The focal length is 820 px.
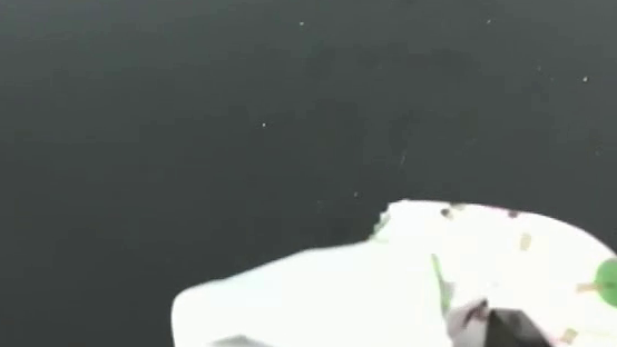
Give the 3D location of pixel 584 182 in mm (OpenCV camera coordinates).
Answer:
(133, 5, 406)

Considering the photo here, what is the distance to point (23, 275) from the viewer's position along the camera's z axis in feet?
1.462

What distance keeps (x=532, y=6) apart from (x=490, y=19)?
0.065 ft

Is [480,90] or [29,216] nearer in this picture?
[480,90]

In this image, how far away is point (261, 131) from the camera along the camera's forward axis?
0.422 m

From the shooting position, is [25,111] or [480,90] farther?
[25,111]

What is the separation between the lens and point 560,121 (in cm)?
40.4

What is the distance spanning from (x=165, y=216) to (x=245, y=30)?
4.12 inches

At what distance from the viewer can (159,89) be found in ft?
1.399

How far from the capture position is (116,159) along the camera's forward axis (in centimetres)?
43.3

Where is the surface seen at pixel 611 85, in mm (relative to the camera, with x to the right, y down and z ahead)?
(142, -41, 400)

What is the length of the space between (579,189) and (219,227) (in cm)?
18.1

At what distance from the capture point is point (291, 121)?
42.0cm

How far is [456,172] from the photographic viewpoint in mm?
412

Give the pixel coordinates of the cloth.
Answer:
(354, 319)

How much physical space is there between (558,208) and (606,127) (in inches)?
1.73

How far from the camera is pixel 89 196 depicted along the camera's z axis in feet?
1.432
